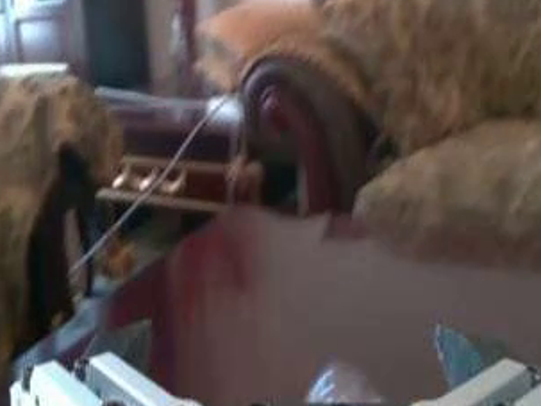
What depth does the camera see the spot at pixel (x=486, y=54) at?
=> approx. 1.76 meters
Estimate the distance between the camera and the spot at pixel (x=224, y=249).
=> approx. 0.90 meters
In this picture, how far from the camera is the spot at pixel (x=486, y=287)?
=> approx. 0.75 meters
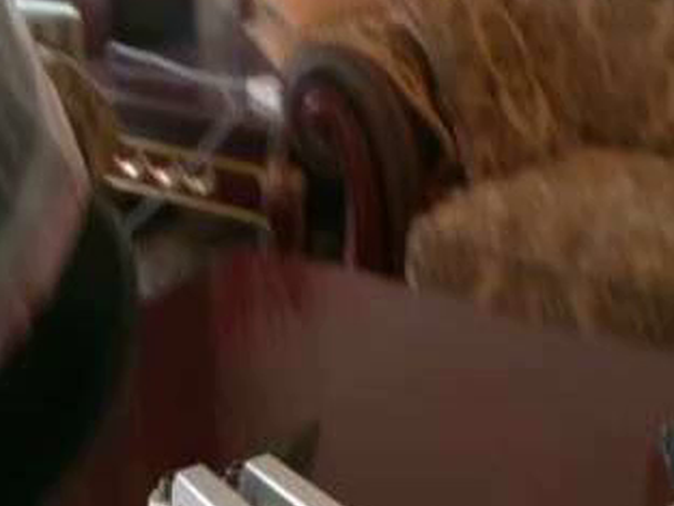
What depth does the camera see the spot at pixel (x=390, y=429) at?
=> approx. 0.70 meters
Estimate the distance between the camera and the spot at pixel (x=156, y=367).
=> approx. 0.80 meters
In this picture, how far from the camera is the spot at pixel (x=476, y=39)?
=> approx. 1.49 meters
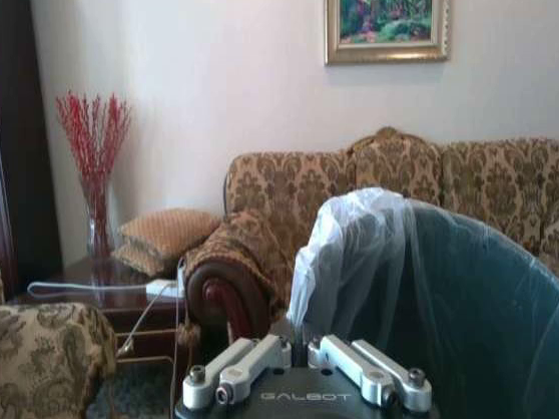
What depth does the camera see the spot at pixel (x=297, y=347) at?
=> approx. 0.20 meters
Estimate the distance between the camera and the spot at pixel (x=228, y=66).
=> approx. 2.15 meters
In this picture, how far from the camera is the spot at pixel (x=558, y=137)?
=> approx. 2.29 meters
